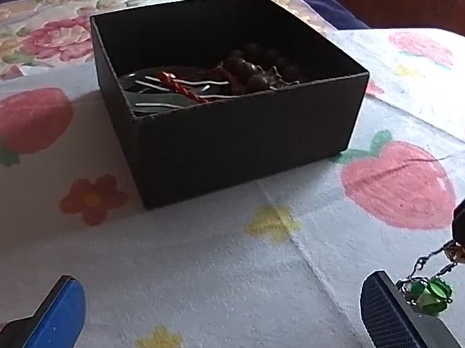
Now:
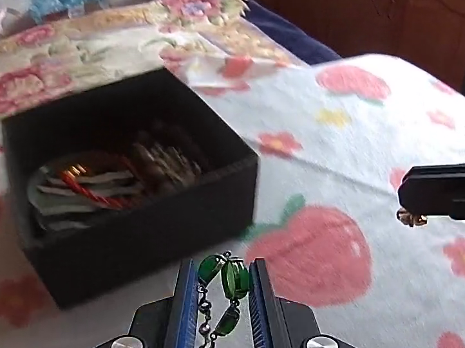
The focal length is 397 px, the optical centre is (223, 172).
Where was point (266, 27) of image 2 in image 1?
[317, 5]
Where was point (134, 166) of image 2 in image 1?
[234, 75]
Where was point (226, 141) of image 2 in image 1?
[332, 58]
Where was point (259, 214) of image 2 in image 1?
[353, 141]
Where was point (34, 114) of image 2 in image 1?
[124, 16]
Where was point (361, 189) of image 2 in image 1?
[441, 134]
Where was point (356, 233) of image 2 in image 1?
[440, 170]
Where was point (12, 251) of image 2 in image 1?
[88, 151]
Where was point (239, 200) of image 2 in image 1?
[344, 114]
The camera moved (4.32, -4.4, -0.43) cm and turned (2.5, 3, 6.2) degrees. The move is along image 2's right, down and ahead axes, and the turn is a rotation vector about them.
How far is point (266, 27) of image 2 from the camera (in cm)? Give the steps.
In image 1: (317, 5)
Lens distortion: too large to triangulate
Estimated depth ~ 120.1 cm
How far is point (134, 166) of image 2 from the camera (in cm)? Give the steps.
In image 1: (234, 75)
Lens distortion: small
With the camera's turn undone = (234, 75) rotated by (-2.5, -3, -6.2) degrees = (204, 94)
Shift in y = 94 - 166 = -72 px
Pixels from centre = 94 - 172 = -78 px
Depth = (focal length * move down - pixels from centre * move ahead) / shift = (397 * (-4.4) - (-78) * (-0.43)) / (-72) = (-1746.8 - 33.54) / (-72) = -1780.34 / (-72) = 24.7 cm
